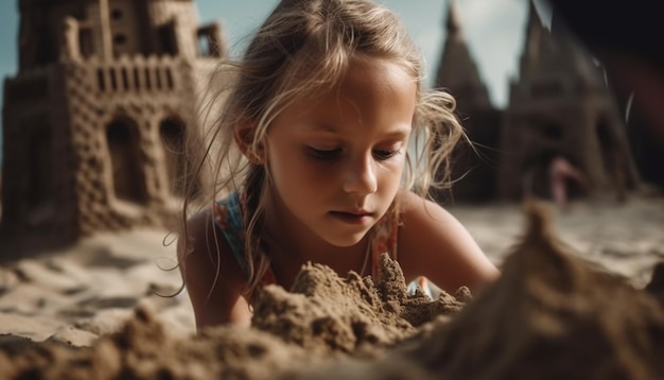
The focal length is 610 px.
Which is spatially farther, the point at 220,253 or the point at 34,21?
the point at 34,21

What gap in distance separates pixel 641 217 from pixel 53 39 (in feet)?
25.4

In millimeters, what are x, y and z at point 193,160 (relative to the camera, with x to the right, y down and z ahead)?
(-525, -111, 2318)

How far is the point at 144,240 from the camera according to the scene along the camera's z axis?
6484 millimetres

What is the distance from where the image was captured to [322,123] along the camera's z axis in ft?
5.18

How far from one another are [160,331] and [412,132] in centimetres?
145

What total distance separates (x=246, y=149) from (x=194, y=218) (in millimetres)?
427

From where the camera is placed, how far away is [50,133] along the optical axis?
23.1 feet

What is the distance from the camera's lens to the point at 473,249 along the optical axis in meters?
2.08

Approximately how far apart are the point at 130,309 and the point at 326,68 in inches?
65.5

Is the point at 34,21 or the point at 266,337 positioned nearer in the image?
the point at 266,337

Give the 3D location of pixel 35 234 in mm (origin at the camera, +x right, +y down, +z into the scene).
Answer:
(-3336, 495, 6875)

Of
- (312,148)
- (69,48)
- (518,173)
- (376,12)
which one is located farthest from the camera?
(518,173)

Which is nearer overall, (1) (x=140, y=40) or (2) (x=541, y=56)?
(1) (x=140, y=40)

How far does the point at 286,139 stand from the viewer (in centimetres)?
168

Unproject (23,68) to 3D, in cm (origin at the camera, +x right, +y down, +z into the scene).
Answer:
(-388, -153, 769)

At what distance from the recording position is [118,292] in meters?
3.34

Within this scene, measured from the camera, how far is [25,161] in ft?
23.2

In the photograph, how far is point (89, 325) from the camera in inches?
82.4

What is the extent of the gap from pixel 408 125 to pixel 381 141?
0.47ft

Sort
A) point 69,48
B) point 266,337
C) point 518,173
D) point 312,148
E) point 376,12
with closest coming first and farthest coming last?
point 266,337
point 312,148
point 376,12
point 69,48
point 518,173

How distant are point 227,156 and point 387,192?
24.9 inches

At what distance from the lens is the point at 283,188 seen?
5.70 ft
